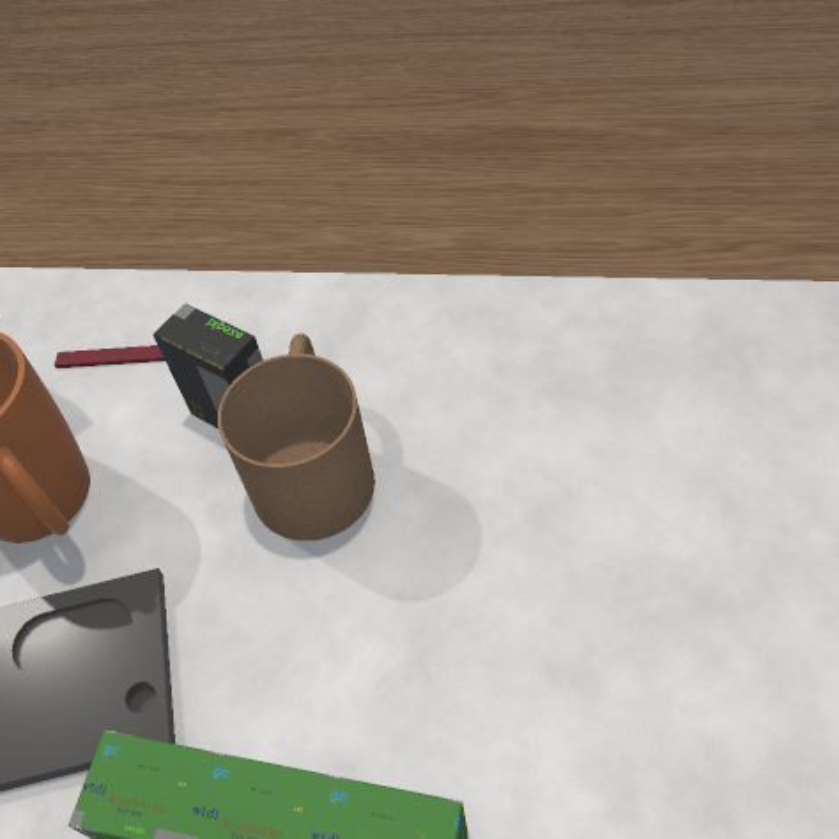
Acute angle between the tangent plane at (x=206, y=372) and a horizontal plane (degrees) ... 89
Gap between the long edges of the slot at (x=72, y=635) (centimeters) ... 3.7
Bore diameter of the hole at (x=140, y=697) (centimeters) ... 1.7
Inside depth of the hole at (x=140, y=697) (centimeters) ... 0.9
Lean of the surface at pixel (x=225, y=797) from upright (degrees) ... 90
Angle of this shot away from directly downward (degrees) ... 37
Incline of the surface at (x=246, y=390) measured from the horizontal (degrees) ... 90
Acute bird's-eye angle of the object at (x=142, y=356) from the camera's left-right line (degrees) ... 1
